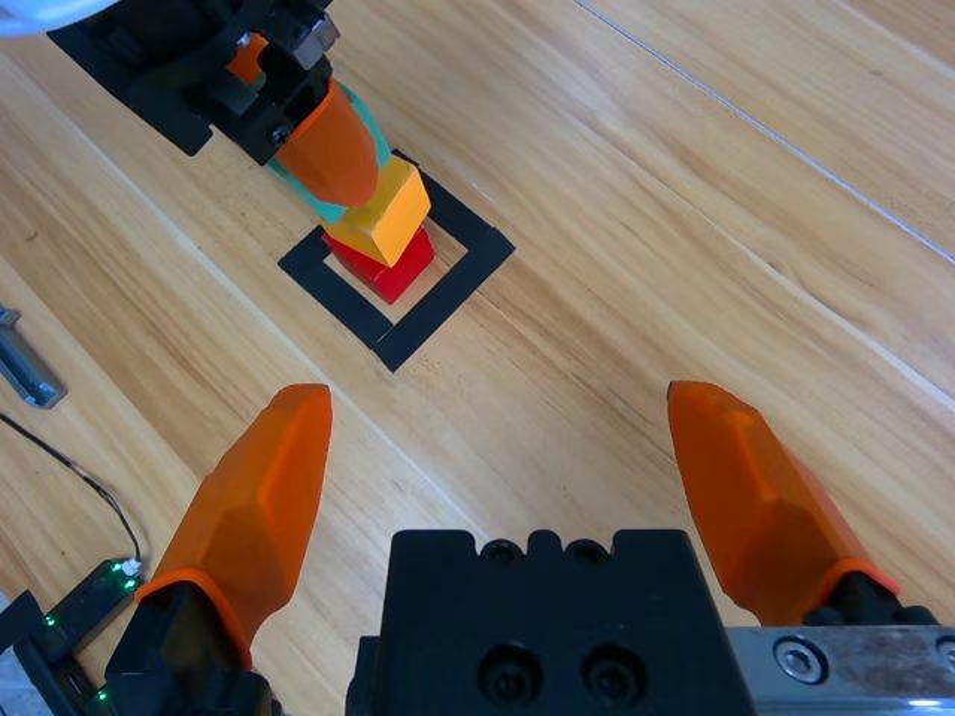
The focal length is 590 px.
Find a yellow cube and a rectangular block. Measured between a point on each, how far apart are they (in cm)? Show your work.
Yellow cube: pixel (379, 230), depth ≈ 27.1 cm
Rectangular block: pixel (390, 282), depth ≈ 32.5 cm
Difference in the image plane ≈ 1.6 cm
Depth difference = 32.5 - 27.1 = 5.4 cm
Distance = √(difference in the image plane² + depth difference²) = √(1.6² + 5.4²) = 5.6 cm
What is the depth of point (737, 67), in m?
0.357
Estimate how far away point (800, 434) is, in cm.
30.8
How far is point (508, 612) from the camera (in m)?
0.074
